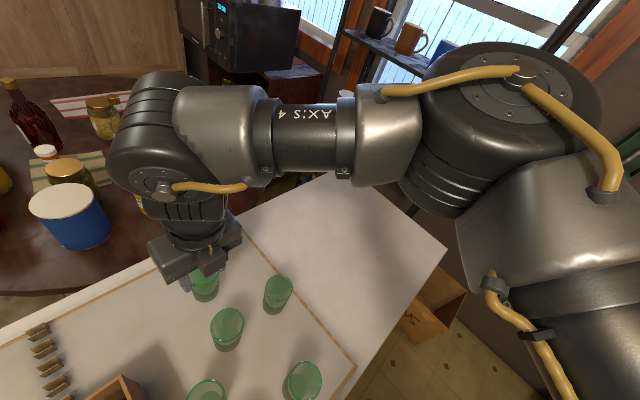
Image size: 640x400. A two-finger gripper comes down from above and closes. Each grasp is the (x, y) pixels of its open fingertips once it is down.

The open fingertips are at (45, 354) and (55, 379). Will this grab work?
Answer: No

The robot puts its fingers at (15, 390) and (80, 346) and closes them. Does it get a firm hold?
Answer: Yes

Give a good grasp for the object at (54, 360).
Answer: [[27, 392], [72, 344]]

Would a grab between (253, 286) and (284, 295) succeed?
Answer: No

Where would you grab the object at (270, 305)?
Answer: [[258, 294], [289, 313]]

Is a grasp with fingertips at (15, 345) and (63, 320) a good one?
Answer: Yes

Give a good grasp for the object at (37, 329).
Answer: [[23, 334], [56, 331]]

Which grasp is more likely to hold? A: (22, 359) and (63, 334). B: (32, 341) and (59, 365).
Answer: A

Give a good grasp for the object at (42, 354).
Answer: [[11, 364], [75, 335]]

